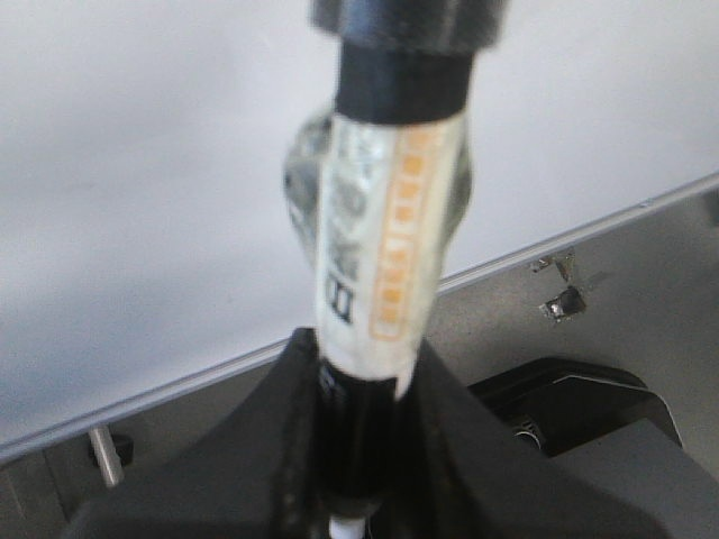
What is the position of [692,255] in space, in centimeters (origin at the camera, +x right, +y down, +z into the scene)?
(65.1, 2.1, 108.9)

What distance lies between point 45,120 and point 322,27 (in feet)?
0.425

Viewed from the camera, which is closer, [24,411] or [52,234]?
[52,234]

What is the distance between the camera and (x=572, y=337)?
104.7cm

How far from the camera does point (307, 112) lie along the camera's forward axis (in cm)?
18.9

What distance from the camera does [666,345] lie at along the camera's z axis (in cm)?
106.8

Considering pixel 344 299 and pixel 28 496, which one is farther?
pixel 28 496

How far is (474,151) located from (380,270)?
0.575 ft

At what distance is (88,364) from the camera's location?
0.264 meters

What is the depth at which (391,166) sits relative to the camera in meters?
0.065

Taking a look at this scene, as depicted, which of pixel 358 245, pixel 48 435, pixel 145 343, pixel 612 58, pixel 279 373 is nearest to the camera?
pixel 358 245

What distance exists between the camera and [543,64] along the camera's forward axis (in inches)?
8.27

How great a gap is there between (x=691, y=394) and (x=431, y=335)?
1.703ft

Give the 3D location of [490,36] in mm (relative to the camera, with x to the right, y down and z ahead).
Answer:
(14, -23, 61)

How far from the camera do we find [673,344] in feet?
3.510

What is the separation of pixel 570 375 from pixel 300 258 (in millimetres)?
826

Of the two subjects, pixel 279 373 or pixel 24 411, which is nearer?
pixel 279 373

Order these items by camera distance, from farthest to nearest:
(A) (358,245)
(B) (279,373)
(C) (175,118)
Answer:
(C) (175,118), (B) (279,373), (A) (358,245)

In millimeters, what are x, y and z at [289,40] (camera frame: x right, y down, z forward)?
(-21, -61, 166)

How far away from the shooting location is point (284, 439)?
0.074m

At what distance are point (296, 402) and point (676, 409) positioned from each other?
3.895 feet

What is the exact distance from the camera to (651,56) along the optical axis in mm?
228

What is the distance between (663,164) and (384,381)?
0.277 metres
